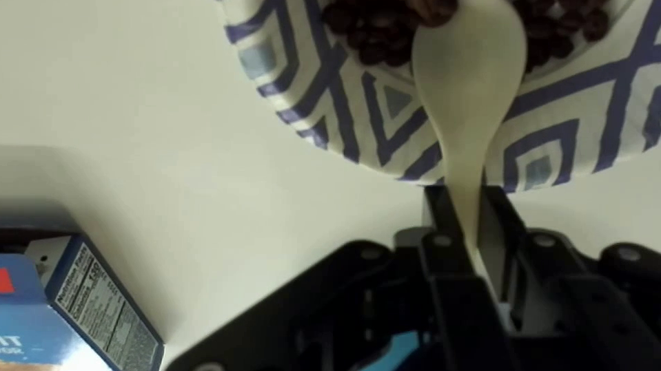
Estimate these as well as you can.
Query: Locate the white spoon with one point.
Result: [469, 63]
